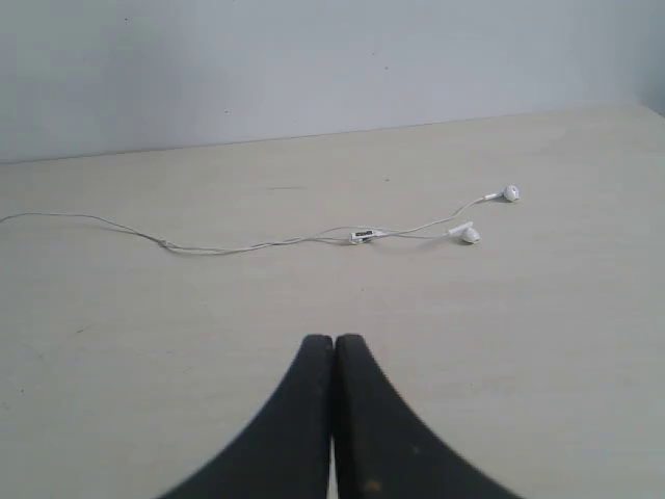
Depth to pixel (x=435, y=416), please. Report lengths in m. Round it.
0.32 m
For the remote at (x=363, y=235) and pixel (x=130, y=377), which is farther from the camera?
The remote at (x=363, y=235)
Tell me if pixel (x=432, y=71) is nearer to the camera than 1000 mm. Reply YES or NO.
YES
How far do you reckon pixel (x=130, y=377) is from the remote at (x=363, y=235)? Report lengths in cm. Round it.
23 cm
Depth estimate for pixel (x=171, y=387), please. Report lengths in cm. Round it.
35 cm
